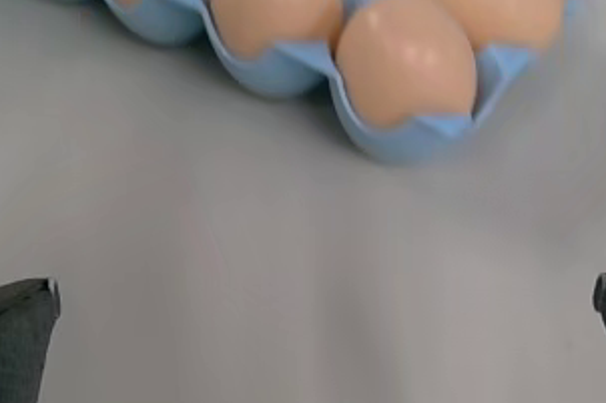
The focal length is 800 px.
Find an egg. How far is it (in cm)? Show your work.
Position in the image: (408, 65)
Edges: (339, 71), (470, 47)
Apparent size = sqrt((470 - 339)^2 + (71 - 47)^2) = 133 px
True size ≈ 3.9 cm
Depth = focal length * true size / apparent size = 800 * 3.9 / 133 = 23.5 cm
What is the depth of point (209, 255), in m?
0.217
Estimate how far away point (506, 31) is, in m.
0.256
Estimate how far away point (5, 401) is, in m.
0.084
